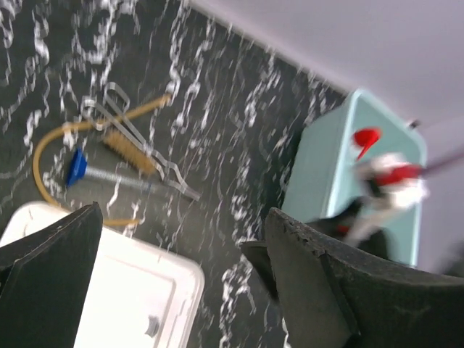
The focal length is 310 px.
<question>Turning the camera which way, left or right, would fail to move the white tray near x=147, y=282 toward the centre of the frame?</question>
<answer>right</answer>
<question>Measuring sideways from the blue cap near x=79, y=161, which edge of the frame, left or right, could a ruler reach in the shortest distance?</question>
<answer>left</answer>
<question>Of the two upright gridlines in a rule-of-thirds overlay, which one, left or right, is more distant from the amber rubber tubing near x=81, y=126?</question>
<answer>right</answer>
<question>Counting pixel columns from the left edge, does the amber rubber tubing near x=81, y=126 come after the middle column?</question>
<answer>no</answer>
